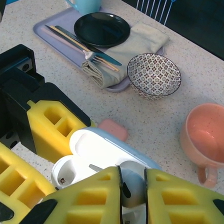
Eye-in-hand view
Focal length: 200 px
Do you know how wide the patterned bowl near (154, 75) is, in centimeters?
10.8 cm
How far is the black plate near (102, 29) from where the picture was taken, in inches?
20.9 in
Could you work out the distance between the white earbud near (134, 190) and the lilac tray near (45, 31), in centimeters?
54.2 cm
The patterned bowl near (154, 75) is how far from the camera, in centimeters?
46.7 cm
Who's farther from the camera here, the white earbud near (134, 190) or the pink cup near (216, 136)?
the pink cup
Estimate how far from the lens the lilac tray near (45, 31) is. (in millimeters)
515 mm
